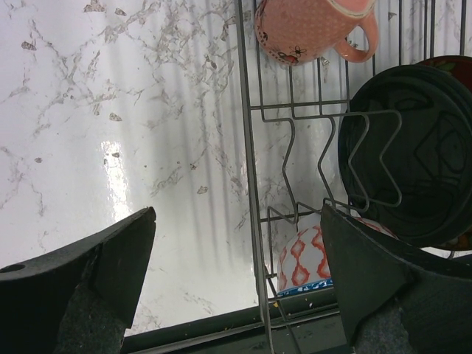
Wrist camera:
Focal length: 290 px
Q1. Is the gripper currently to the right of the black dish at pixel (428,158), so that it must move left? Return a boolean.
A1. false

Q2. If the hand keeps moving straight where it points, how far until the fingertips are level with the black dish?
A2. Something like 7.8 centimetres.

